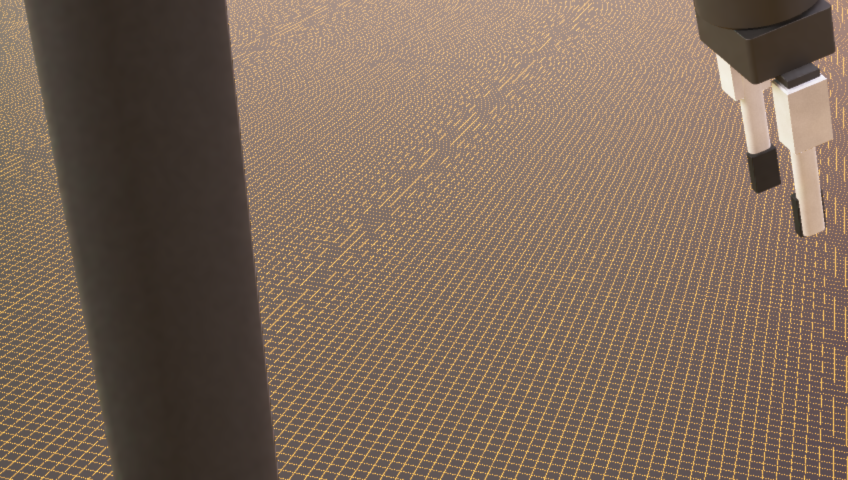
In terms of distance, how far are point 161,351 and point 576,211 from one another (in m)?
1.253

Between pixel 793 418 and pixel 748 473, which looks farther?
pixel 793 418

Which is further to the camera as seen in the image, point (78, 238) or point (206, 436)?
point (206, 436)

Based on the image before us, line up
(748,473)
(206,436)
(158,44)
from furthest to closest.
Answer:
1. (748,473)
2. (206,436)
3. (158,44)

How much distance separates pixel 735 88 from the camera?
78.7cm

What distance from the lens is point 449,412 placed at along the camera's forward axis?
1127mm

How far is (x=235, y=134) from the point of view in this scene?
39.6cm

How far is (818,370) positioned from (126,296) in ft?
3.222

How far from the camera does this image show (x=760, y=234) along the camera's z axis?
5.173ft

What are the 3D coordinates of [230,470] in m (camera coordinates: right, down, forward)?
(-0.068, 0.081, 0.435)

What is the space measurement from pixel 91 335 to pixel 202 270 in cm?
5.3

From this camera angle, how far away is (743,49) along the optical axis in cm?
70.4

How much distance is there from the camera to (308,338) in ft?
4.100

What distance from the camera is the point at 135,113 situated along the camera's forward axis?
366mm

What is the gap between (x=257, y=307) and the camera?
0.427 m

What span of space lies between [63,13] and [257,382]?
0.486ft

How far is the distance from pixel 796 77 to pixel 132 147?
45.5cm

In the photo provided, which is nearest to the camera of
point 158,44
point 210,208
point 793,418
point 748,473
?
point 158,44

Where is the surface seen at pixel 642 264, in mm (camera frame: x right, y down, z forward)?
(261, 29, 1468)

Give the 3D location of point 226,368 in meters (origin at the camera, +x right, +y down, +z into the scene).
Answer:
(-0.067, 0.044, 0.418)

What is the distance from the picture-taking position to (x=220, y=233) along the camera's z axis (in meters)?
0.397

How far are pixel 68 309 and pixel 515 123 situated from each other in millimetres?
903
